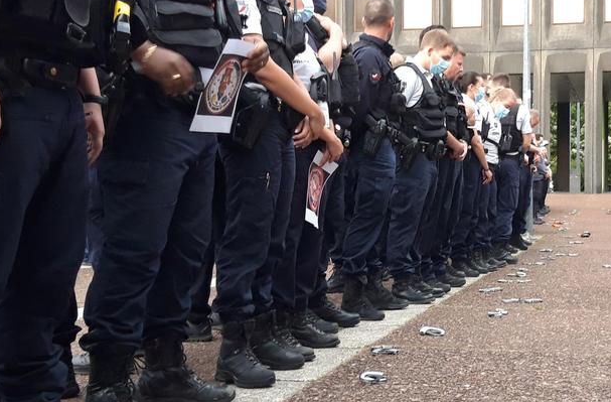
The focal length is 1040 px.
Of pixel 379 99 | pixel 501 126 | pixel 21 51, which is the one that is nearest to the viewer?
pixel 21 51

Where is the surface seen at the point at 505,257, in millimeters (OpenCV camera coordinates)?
(2379, 676, 12310)

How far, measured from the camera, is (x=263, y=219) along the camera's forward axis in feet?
15.9

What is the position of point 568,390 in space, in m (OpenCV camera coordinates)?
(1.13, 0.82, 4.46)

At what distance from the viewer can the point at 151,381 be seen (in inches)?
169

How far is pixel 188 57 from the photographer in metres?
3.93

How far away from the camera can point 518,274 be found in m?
10.4

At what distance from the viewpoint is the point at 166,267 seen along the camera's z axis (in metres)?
4.25

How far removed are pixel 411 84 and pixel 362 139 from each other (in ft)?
3.80

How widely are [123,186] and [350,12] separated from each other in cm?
3258

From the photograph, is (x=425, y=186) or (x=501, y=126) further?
(x=501, y=126)

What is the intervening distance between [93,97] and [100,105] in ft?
0.36

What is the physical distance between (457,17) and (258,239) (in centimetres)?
3114

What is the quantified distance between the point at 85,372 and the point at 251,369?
1.08m

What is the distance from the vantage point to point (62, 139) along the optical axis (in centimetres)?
328

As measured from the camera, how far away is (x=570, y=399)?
428 centimetres

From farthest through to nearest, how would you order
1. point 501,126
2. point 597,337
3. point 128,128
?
point 501,126
point 597,337
point 128,128

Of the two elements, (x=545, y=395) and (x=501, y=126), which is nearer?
(x=545, y=395)

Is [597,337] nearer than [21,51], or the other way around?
[21,51]

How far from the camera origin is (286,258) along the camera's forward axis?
5521 millimetres

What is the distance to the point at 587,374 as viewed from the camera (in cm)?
483

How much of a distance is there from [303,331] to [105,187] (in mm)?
2107

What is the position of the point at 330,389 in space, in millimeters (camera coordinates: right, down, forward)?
(113, 809, 4578)
